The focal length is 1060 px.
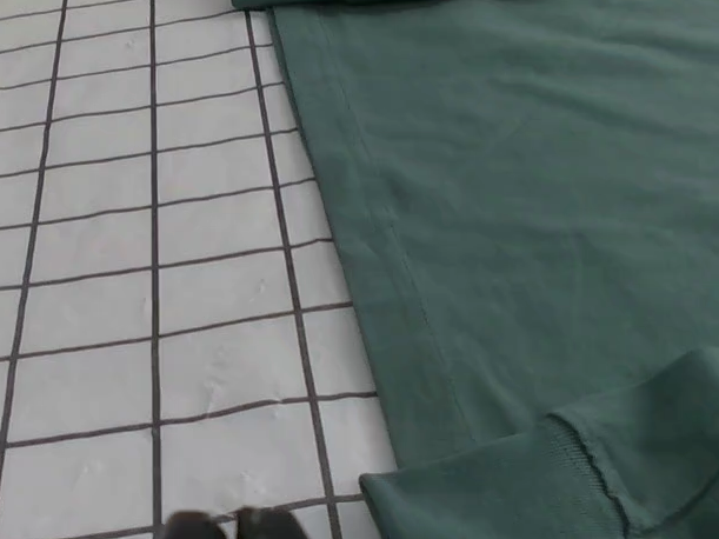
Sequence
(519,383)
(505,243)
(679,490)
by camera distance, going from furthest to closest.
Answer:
(505,243), (519,383), (679,490)

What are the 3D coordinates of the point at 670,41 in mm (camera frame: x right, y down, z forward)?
(127, -94, 471)

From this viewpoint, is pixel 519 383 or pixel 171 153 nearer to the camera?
pixel 519 383

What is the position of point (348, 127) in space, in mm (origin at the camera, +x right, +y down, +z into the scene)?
(-5, -58, 441)

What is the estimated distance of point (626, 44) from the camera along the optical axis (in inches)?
18.66

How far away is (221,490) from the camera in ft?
0.958

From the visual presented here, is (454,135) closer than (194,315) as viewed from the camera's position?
No

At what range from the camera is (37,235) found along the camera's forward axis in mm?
399

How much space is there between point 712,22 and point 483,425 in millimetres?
256

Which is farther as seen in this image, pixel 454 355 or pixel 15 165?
pixel 15 165

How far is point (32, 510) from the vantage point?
0.951ft

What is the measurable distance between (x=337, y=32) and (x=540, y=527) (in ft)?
0.978

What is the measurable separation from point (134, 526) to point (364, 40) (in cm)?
28.3

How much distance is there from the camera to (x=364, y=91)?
0.464 meters

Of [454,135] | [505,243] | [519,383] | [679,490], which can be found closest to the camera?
[679,490]

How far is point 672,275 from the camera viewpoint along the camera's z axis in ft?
1.163

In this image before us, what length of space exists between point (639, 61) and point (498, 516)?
0.823 feet

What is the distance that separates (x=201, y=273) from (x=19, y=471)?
102mm

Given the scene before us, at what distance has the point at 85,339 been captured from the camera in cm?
34.7

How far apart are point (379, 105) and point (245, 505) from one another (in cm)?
21.5

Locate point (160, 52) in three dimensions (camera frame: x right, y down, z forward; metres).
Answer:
(-0.097, -0.106, 0.515)

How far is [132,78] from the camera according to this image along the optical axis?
1.627 feet

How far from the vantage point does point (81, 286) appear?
0.371m
